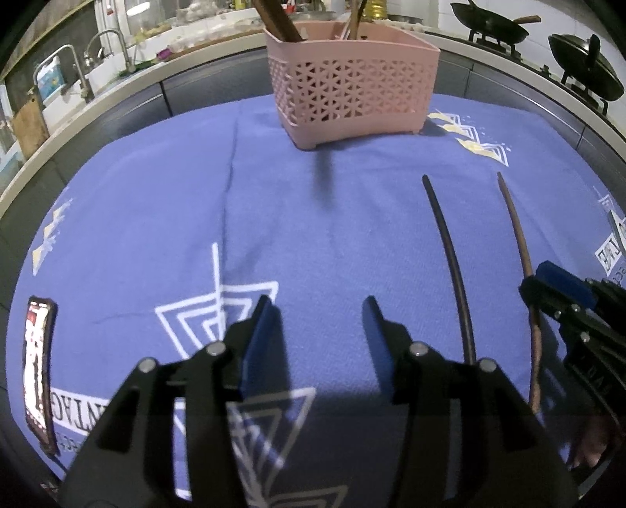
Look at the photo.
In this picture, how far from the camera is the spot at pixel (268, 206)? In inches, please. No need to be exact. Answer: Roughly 7 in.
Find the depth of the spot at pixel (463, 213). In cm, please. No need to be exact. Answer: Somewhere near 17 cm.
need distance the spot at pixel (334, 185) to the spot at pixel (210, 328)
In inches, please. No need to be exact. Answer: I'd say 5 in.
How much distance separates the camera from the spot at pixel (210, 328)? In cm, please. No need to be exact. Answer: 12 cm from the camera.
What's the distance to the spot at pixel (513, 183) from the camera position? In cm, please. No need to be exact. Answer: 19 cm.
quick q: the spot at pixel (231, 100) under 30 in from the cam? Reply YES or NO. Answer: YES
